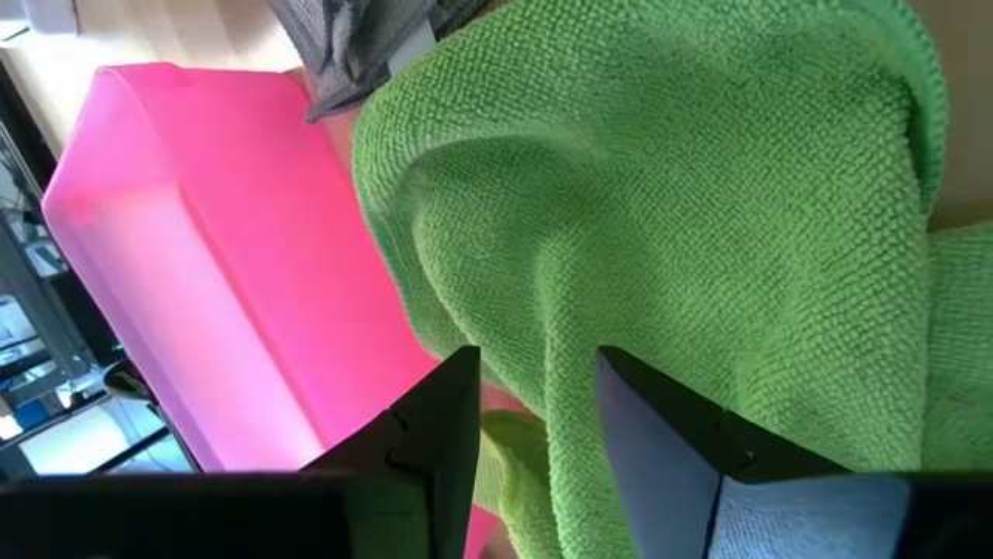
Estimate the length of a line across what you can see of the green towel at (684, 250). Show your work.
Real span ≈ 14.6 cm
Endpoints: (410, 319), (937, 188)
Span in pixels = √((937 − 410)² + (319 − 188)²) = 543 px
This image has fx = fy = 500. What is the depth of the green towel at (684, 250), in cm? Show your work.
Depth = focal length × real span ÷ span in pixels = 500 × 14.6 ÷ 543 = 13.4 cm
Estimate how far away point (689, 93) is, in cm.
11.9
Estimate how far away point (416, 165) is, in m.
0.14
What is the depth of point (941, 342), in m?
0.11
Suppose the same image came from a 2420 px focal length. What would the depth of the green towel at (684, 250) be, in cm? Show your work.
Depth = focal length × real span ÷ span in pixels = 2420 × 14.6 ÷ 543 = 65.1 cm
